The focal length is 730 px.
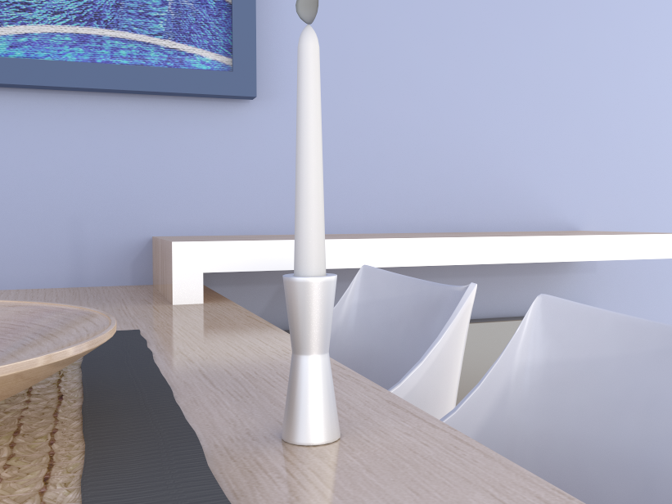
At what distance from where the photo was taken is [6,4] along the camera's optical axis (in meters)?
1.65

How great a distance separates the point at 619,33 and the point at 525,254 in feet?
3.41

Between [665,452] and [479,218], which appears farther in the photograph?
[479,218]

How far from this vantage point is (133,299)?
4.93 feet

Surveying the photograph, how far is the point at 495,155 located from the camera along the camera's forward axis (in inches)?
84.5

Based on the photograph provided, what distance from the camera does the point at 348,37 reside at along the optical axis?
1983mm

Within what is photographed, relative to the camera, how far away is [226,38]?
1.81 m

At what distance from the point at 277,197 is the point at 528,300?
84 cm

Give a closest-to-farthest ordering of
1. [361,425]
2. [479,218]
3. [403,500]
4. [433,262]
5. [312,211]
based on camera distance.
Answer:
[403,500] → [312,211] → [361,425] → [433,262] → [479,218]

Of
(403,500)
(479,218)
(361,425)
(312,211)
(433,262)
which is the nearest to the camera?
(403,500)

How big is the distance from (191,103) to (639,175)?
1432 mm

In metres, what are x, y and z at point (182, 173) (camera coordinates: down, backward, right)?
(-0.20, -1.86, -0.39)

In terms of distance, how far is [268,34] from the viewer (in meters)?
1.91

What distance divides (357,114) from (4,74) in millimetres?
885

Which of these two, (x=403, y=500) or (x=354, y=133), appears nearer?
(x=403, y=500)

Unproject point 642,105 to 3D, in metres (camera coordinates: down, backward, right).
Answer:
(-0.47, -2.31, 0.99)

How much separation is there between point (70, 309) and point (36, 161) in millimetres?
1182

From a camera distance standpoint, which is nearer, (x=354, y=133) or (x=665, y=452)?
(x=665, y=452)

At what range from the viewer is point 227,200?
1.90 metres

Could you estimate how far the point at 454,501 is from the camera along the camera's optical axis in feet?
1.40

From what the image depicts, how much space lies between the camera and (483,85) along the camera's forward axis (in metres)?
2.12

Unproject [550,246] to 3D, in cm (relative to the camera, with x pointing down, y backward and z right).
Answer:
(-1, -168, 50)

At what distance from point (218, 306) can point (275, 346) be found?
458 millimetres
